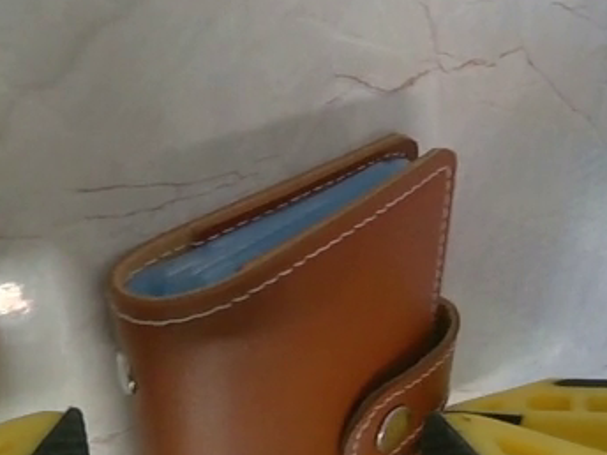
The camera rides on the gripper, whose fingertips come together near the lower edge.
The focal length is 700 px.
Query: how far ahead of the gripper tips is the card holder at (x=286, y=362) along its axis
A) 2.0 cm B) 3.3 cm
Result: A
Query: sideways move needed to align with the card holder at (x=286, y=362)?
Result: 0.5 cm to the right
